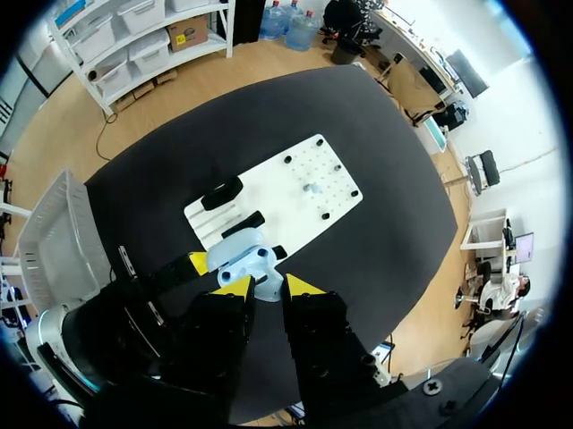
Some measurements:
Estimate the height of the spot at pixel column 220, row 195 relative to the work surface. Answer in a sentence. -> Relative to the work surface, the height of the spot at pixel column 220, row 195 is 31 mm.
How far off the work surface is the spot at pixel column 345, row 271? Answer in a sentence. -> Measured up from the work surface, the spot at pixel column 345, row 271 is at 0 mm.
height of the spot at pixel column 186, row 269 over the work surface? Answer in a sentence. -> Measured up from the work surface, the spot at pixel column 186, row 269 is at 163 mm.
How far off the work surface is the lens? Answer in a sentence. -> The camera is 310 mm above the work surface.
